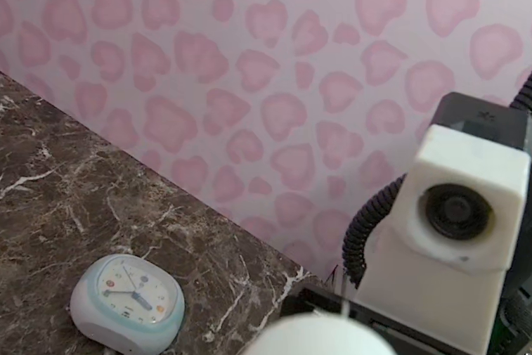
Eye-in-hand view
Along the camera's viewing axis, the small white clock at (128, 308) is 43.8 centimetres out.
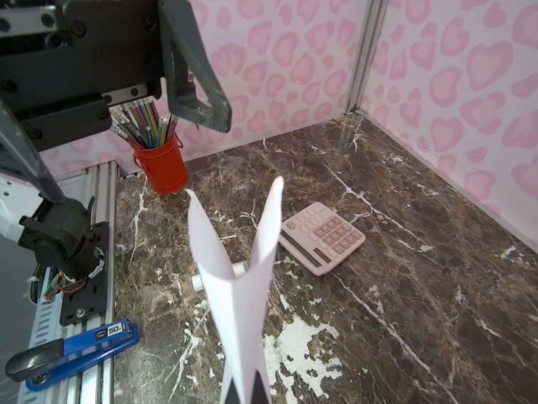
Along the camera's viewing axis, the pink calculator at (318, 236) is 44.3 centimetres out.
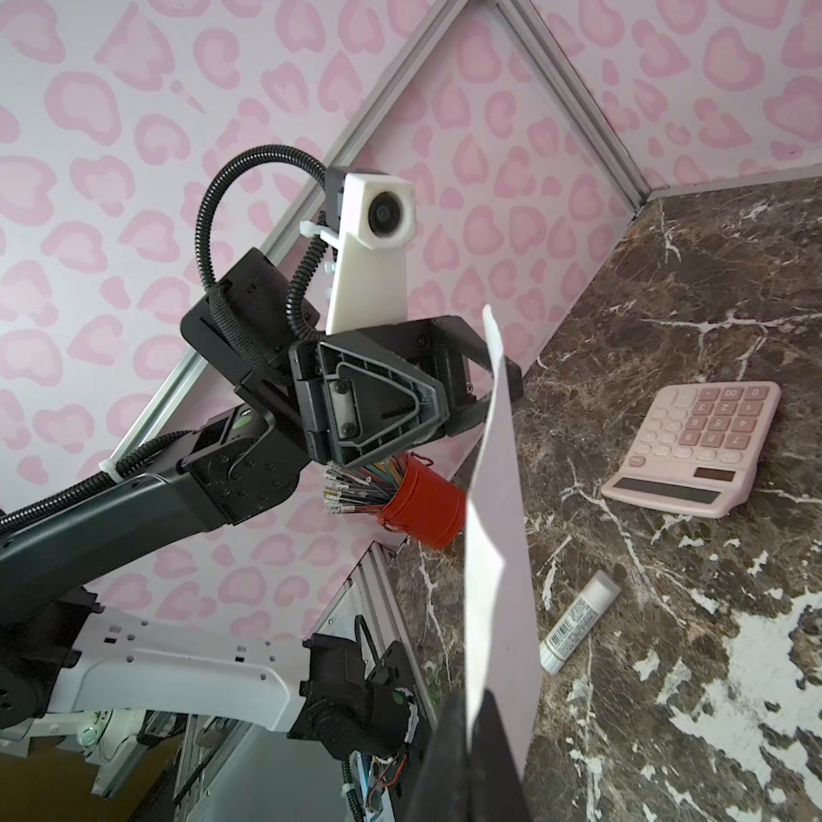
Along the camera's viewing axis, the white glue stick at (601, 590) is 41.9 centimetres out.
